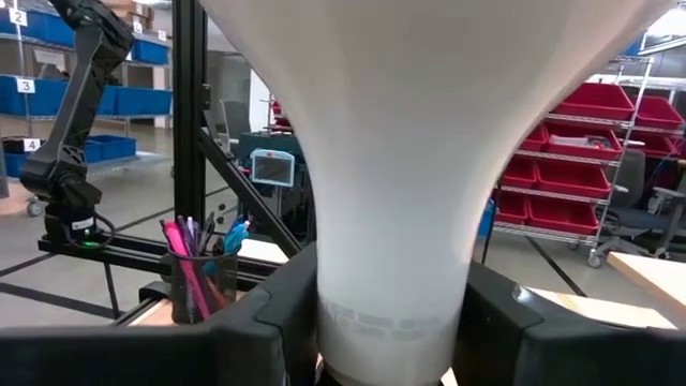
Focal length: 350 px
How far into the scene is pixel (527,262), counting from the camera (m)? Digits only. 2.77
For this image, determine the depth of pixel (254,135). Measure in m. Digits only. 2.24
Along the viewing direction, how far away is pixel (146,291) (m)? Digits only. 0.48
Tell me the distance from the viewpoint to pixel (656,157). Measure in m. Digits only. 3.15
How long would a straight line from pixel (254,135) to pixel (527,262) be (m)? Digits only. 2.32
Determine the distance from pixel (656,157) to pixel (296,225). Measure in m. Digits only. 3.33
